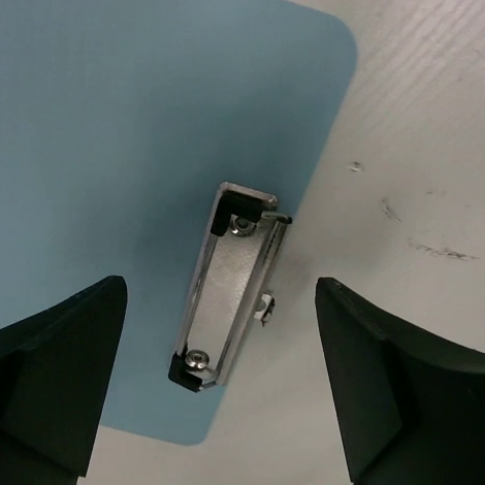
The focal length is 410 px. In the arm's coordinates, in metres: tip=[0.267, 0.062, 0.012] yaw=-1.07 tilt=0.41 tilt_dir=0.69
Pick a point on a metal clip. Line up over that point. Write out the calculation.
Metal clip: at (231, 289)
Going straight down, the gripper lands at: (225, 264)
Gap right in the picture: about 0.003 m
Gap up in the picture: about -0.012 m
Picture right, in the arm's axes = (cos(yaw), sin(yaw)) = (cos(-1.07), sin(-1.07)) = (0.480, -0.877)
Picture up, in the arm's axes = (-sin(yaw), cos(yaw)) = (0.877, 0.480)
Move = gap right * picture right + gap up * picture up = 0.003 * (0.480, -0.877) + (-0.012) * (0.877, 0.480) = (-0.009, -0.008) m
Goal = tip + move = (0.267, 0.062) + (-0.009, -0.008) = (0.258, 0.054) m
Distance to move = sqrt((-0.009)^2 + (-0.008)^2) = 0.012 m
Lined up before the move (within 0.02 m)? 0.012 < 0.02, so yes
